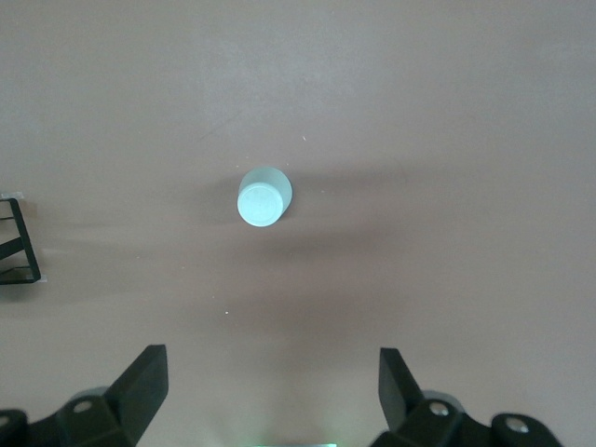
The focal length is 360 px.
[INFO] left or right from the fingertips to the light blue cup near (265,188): Left.
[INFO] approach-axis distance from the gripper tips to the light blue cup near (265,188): 0.283 m.
